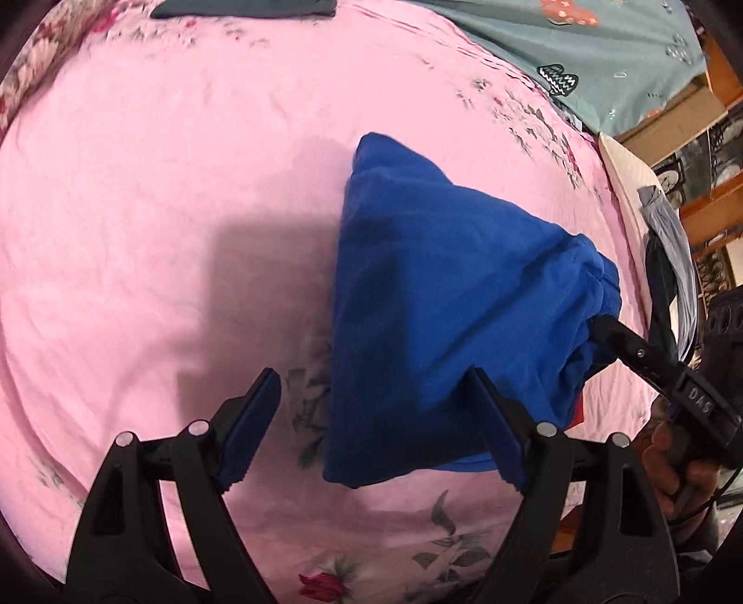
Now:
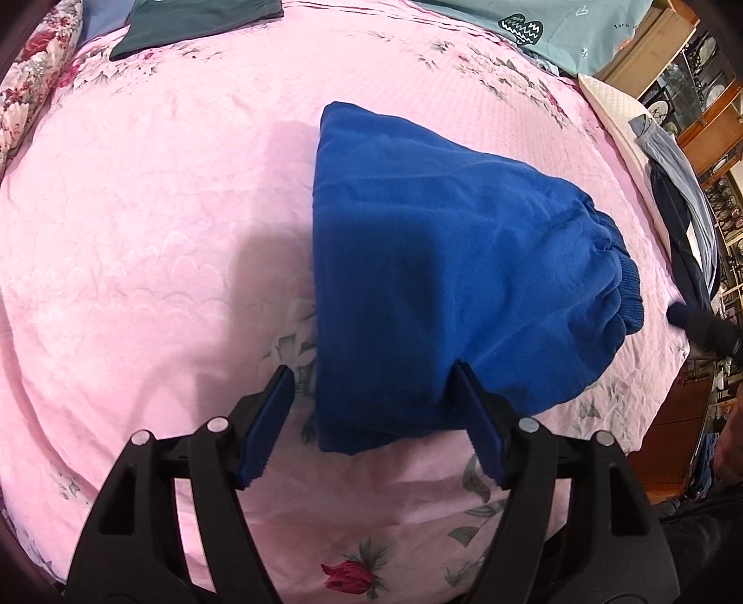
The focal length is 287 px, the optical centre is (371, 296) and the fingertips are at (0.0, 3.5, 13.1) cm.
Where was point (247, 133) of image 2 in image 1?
[282, 141]
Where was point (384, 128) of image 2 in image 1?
[415, 166]
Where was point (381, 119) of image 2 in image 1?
[413, 157]
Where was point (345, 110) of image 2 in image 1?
[381, 143]
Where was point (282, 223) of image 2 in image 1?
[306, 253]
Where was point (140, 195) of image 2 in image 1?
[161, 185]
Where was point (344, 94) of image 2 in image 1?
[382, 120]
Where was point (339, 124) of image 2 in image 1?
[374, 156]
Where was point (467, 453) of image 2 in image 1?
[438, 490]
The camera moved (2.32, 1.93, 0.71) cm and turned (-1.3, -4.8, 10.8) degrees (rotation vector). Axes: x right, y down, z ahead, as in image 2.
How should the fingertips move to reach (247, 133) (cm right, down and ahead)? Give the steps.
In image 1: (282, 141)
Lens distortion: too large to triangulate
Estimated depth ≈ 17.6 cm
Right of the camera ≈ -9.4 cm
Down from the camera ≈ -12.3 cm
Offset = (right, down, depth) − fingertips = (-9.4, -12.3, 17.6) − (0.0, 3.5, 13.1) = (-9.4, -15.8, 4.5) cm
Between the fingers? no
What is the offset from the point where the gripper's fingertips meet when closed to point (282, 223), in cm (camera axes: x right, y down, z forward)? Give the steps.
In image 1: (306, 253)
Lens distortion: too large to triangulate
Estimated depth ≈ 16.0 cm
Right of the camera ≈ -5.3 cm
Down from the camera ≈ -4.3 cm
Offset = (right, down, depth) − fingertips = (-5.3, -4.3, 16.0) − (0.0, 3.5, 13.1) = (-5.3, -7.8, 2.9) cm
Between the fingers? no
